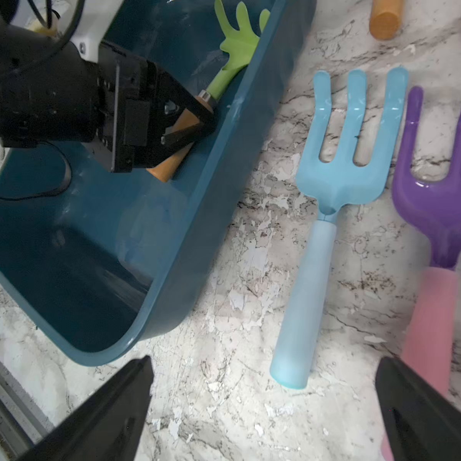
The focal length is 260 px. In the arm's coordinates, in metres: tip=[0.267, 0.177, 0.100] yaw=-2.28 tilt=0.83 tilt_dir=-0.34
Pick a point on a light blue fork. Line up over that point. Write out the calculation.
Light blue fork: pixel (340, 183)
Going straight down, the gripper lands at: (301, 350)
Error right in the picture ≈ 0.031 m
Error up in the picture ≈ 0.105 m
Picture right, in the arm's axes = (cos(yaw), sin(yaw)) = (cos(-2.28), sin(-2.28)) = (-0.651, -0.759)
Picture up, in the arm's axes = (-sin(yaw), cos(yaw)) = (0.759, -0.651)
Move = error right × picture right + error up × picture up = 0.031 × (-0.651, -0.759) + 0.105 × (0.759, -0.651) = (0.060, -0.092) m
Goal = tip + move = (0.267, 0.177) + (0.060, -0.092) = (0.327, 0.085) m
Distance to move = √(0.060² + (-0.092)²) = 0.110 m
Lined up before the move (within 0.02 m)? 0.110 ≥ 0.02, so no
